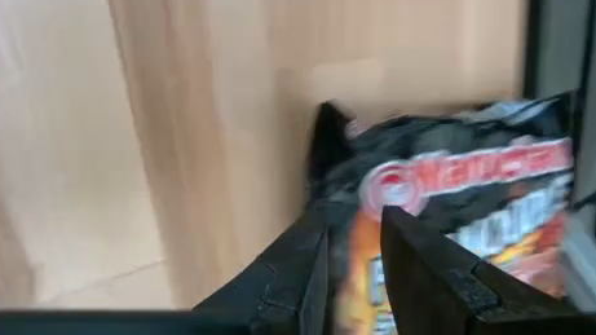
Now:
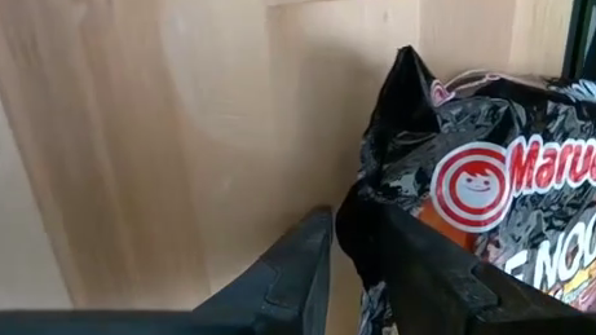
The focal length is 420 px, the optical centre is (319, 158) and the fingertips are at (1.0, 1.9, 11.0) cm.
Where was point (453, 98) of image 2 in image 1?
[365, 132]
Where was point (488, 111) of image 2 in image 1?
[395, 138]
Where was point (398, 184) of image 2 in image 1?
[336, 195]
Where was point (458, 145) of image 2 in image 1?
[374, 164]
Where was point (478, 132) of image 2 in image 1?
[390, 154]
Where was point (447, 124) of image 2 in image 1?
[363, 151]
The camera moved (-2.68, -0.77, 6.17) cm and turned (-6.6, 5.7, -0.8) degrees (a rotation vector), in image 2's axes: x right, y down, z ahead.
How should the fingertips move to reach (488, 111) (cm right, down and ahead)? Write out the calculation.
Same point in image 1: (395, 138)
Lens distortion: small
Without the rotation = (395, 138) rotated by (6.6, -5.7, 0.8) degrees = (354, 90)
Parallax in x = 354 − 488 = -134 px
Pixels from centre = 354 − 319 = 35 px
Depth = (focal length × move right − pixels from centre × move ahead) ÷ parallax = (420 × (-2.68) − 35 × 6.17) ÷ (-134) = (-1125.6 − 215.95) ÷ (-134) = -1341.55 ÷ (-134) = 10.0 cm
Right of the camera = (x − centre x) × depth ÷ focal length = (488 − 319) × 10.0 ÷ 420 = 4.0 cm
Down from the camera = (y − centre y) × depth ÷ focal length = (111 − 158) × 10.0 ÷ 420 = -1.1 cm
Offset = (right, down, depth) − fingertips = (4.0, -1.1, 10.0) − (1.0, 1.9, 11.0) = (3.0, -3.0, -1.0) cm
Between the fingers? no
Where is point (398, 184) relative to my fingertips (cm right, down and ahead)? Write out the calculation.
Same point in image 1: (336, 195)
Lens distortion: small
Without the rotation = (336, 195) rotated by (6.6, -5.7, 0.8) degrees = (294, 146)
Parallax in x = 294 − 398 = -104 px
Pixels from centre = 294 − 319 = -25 px
Depth = (focal length × move right − pixels from centre × move ahead) ÷ parallax = (420 × (-2.68) − (-25) × 6.17) ÷ (-104) = (-1125.6 − (-154.25)) ÷ (-104) = -971.35 ÷ (-104) = 9.3 cm
Right of the camera = (x − centre x) × depth ÷ focal length = (398 − 319) × 9.3 ÷ 420 = 1.7 cm
Down from the camera = (y − centre y) × depth ÷ focal length = (184 − 158) × 9.3 ÷ 420 = 0.6 cm
Offset = (right, down, depth) − fingertips = (1.7, 0.6, 9.3) − (1.0, 1.9, 11.0) = (0.7, -1.3, -1.7) cm
Between the fingers? maybe
